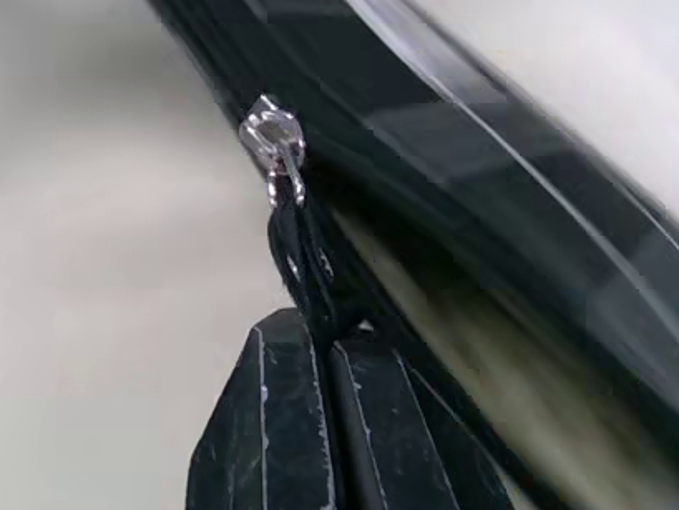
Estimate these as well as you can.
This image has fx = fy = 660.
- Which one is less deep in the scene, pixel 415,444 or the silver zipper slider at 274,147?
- Pixel 415,444.
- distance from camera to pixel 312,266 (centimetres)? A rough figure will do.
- Approx. 9cm.
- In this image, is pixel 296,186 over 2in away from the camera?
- Yep.
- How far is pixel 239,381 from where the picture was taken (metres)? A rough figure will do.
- Approx. 0.07m.
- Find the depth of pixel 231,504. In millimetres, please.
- Approx. 60mm.
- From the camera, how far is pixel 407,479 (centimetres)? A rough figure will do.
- Approx. 6cm.
